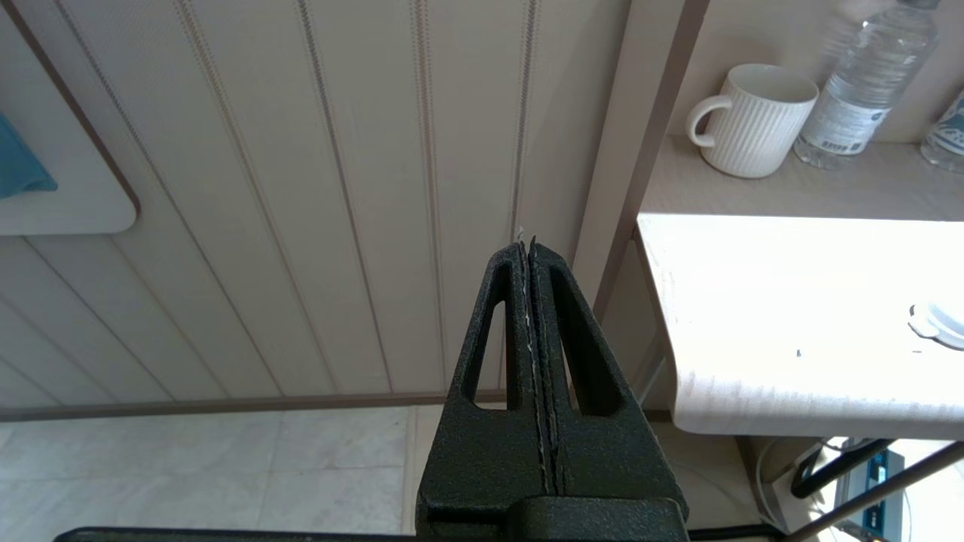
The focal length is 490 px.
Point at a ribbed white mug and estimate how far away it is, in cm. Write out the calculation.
Pixel: (761, 106)
Edges: (718, 169), (775, 66)
Size in the image = √((775 − 718)² + (169 − 66)²) = 118 px
Actual size ≈ 12.9 cm
Distance = focal length × actual size ÷ size in the image = 490 × 12.9 ÷ 118 = 53.6 cm
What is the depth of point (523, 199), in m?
0.749
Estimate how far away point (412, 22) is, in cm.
55.6
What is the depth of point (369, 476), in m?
1.094
